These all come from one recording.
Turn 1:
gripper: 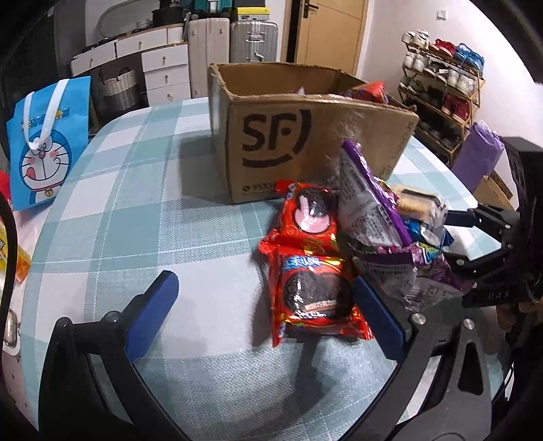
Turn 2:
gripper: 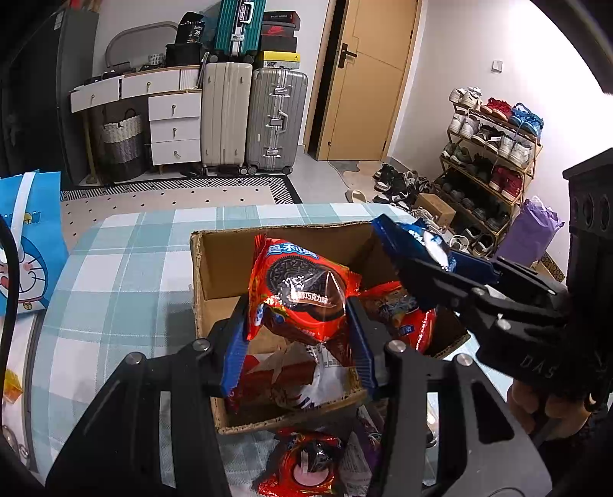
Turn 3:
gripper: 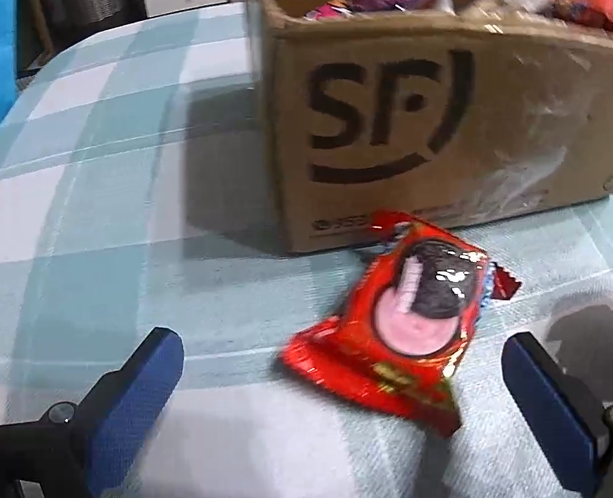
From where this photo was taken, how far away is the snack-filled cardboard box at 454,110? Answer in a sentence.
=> It's about 13.8 cm away.
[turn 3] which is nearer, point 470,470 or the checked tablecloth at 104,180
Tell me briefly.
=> point 470,470
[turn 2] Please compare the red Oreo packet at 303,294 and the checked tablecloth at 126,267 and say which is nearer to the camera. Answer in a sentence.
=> It looks like the red Oreo packet is nearer.
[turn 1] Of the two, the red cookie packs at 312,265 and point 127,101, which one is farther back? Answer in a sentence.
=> Point 127,101 is further away.
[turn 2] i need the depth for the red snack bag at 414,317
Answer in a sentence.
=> I'd estimate 18.9 cm.
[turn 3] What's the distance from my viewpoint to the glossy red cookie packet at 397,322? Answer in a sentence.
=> I'd say 15.2 cm.
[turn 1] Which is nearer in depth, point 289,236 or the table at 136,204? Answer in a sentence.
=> The closer one is point 289,236.
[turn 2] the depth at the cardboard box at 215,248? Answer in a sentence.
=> The cardboard box at 215,248 sits about 26.1 cm away.
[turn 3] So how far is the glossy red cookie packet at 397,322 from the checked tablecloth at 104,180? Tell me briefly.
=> Best guess: 23.0 cm.
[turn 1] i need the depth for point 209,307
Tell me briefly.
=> Depth: 16.6 cm.
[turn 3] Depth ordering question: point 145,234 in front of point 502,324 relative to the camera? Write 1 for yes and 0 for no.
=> 0
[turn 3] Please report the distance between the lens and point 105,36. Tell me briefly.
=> Somewhere near 44.5 cm.
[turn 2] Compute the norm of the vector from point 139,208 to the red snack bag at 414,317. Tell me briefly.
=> Looks like 176.7 cm.
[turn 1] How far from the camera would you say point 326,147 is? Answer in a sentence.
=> I'd estimate 21.5 cm.
